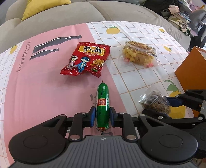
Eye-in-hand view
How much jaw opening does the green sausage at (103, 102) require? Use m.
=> 0.02 meters.
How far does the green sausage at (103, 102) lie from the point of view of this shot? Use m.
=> 0.14 meters.
